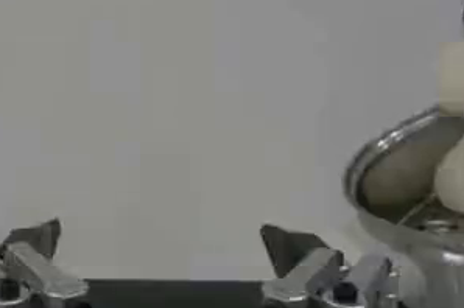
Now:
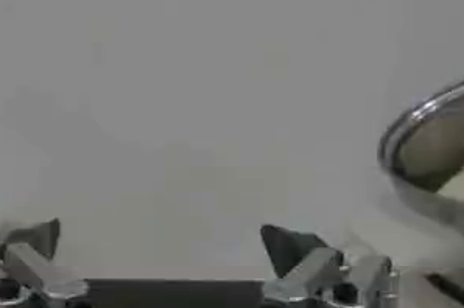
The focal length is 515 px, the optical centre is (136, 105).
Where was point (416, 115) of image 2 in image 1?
[381, 145]
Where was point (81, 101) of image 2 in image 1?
[62, 121]
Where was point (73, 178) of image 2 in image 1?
[53, 197]
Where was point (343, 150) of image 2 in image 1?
[319, 174]
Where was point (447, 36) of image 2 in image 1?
[420, 65]
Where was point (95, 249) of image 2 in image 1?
[73, 269]
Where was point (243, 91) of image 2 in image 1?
[222, 114]
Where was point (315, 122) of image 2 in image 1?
[292, 146]
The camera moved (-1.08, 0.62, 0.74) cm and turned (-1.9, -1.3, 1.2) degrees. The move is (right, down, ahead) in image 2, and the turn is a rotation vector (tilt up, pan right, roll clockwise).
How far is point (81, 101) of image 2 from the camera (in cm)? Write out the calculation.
Same point in image 1: (62, 121)
Lens distortion: small
Without the rotation = (62, 121) rotated by (1.9, 1.3, -1.2) degrees = (74, 105)
Shift in x = 74 - 81 = -7 px, too small to triangulate
Depth by eye: about 72.2 cm
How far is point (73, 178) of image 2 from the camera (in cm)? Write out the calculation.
Same point in image 1: (53, 197)
Lens distortion: small
Without the rotation = (53, 197) rotated by (1.9, 1.3, -1.2) degrees = (67, 181)
Shift in x = 67 - 73 = -6 px, too small to triangulate
Depth by eye: about 74.8 cm
